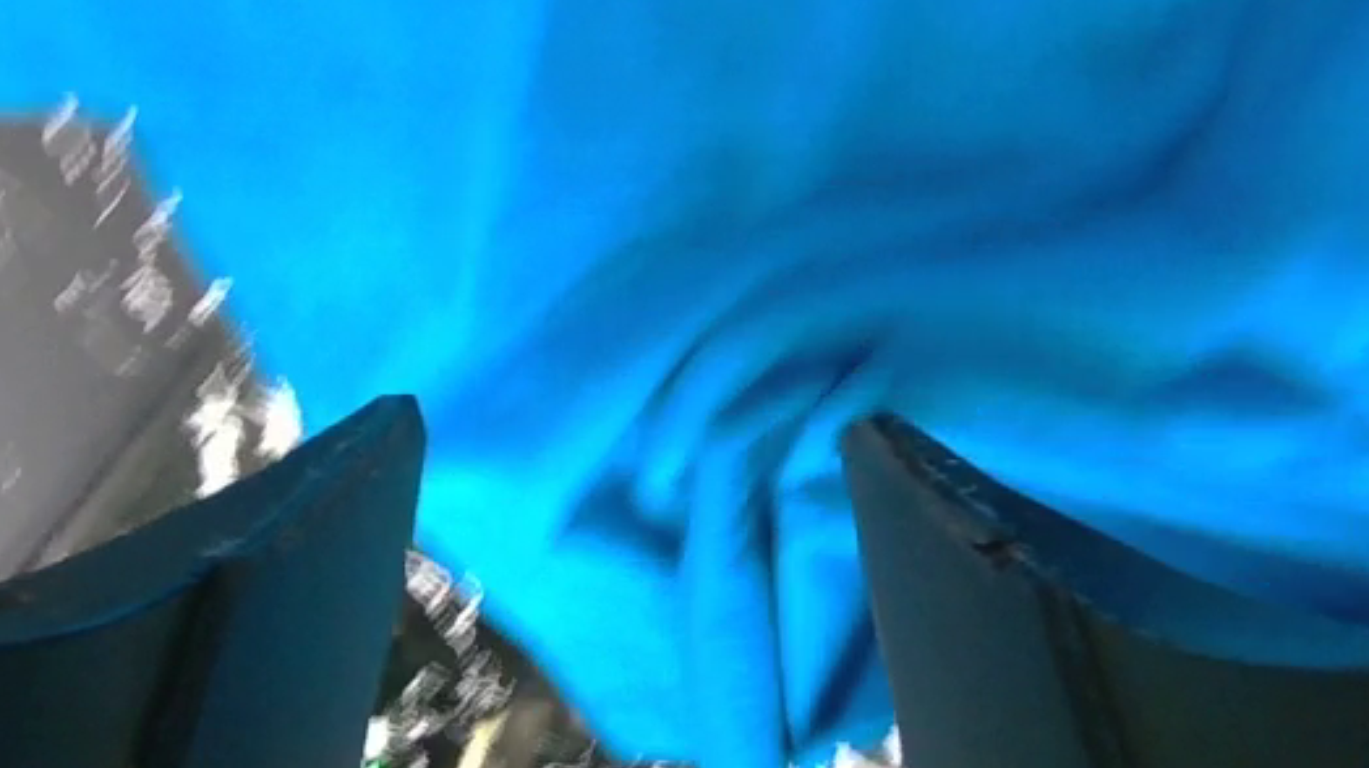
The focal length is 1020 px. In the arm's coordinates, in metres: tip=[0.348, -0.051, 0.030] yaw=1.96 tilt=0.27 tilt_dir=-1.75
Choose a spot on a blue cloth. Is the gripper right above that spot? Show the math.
Blue cloth: at (748, 685)
Where the gripper would land: (663, 339)
Gap right in the image ~ 0.022 m
Gap up in the image ~ -0.064 m
Image right, in the arm's axes = (cos(yaw), sin(yaw)) = (cos(1.96), sin(1.96)) = (-0.379, 0.925)
Image up, in the arm's axes = (-sin(yaw), cos(yaw)) = (-0.925, -0.379)
Move = gap right * image right + gap up * image up = 0.022 * (-0.379, 0.925) + (-0.064) * (-0.925, -0.379) = (0.051, 0.045) m
Target = tip + move = (0.348, -0.051) + (0.051, 0.045) = (0.399, -0.006) m
Distance to move = sqrt(0.051**2 + 0.045**2) = 0.068 m
Lined up (within 0.02 m)? 0.068 >= 0.02, so no
